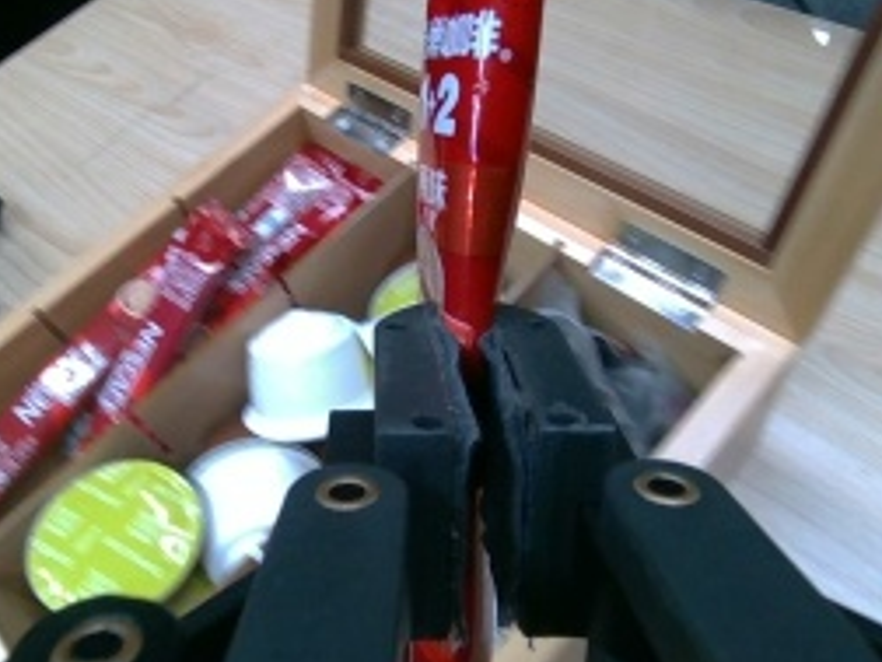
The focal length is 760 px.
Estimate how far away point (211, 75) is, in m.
0.48
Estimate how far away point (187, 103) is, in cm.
47.0
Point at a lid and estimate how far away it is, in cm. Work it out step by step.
Location: (120, 527)
Edge pixels: (30, 538), (201, 526)
Size in the image = sqrt((201 - 30)**2 + (538 - 526)**2) = 171 px
Real size ~ 5.4 cm
Depth = focal length * real size / size in the image = 760 * 5.4 / 171 = 24.0 cm
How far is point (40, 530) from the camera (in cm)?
23.8
